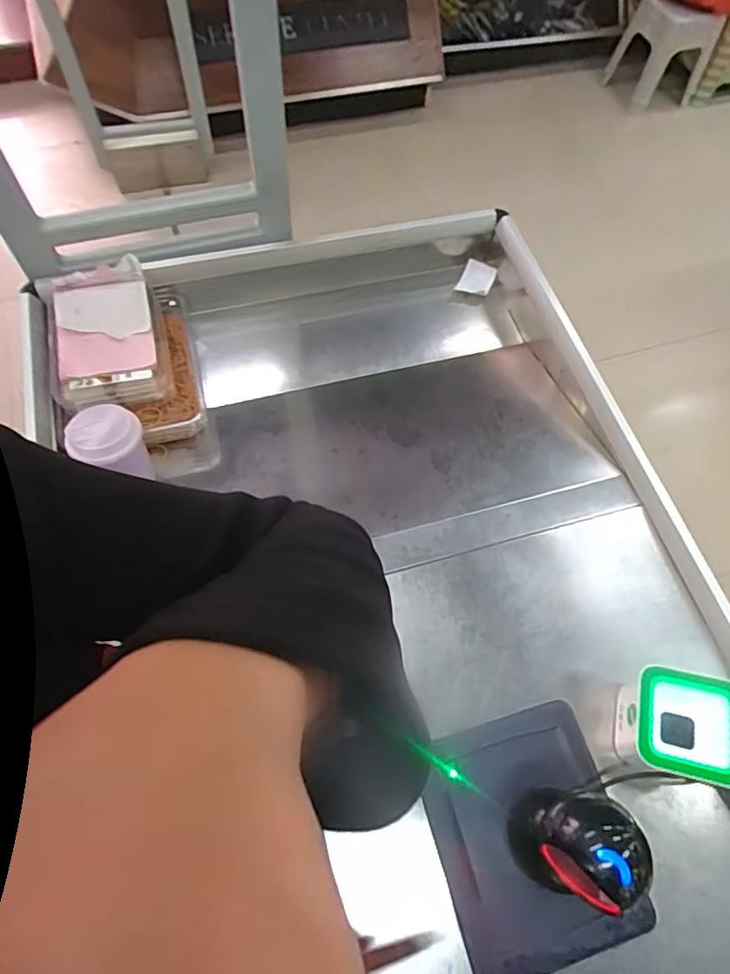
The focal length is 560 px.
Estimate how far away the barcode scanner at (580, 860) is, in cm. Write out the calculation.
Edge pixels: (510, 851), (651, 851)
Real span ≈ 13.5 cm
Span in pixels = 651 - 510 = 141 px
Distance = focal length × real span / span in pixels = 560 × 13.5 / 141 = 53.6 cm
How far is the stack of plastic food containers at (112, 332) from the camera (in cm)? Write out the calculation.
Edge pixels: (98, 266), (122, 405)
Real span ≈ 20.7 cm
Span in pixels = √((122 - 98)² + (405 - 266)²) = 141 px
Distance = focal length × real span / span in pixels = 560 × 20.7 / 141 = 82.2 cm
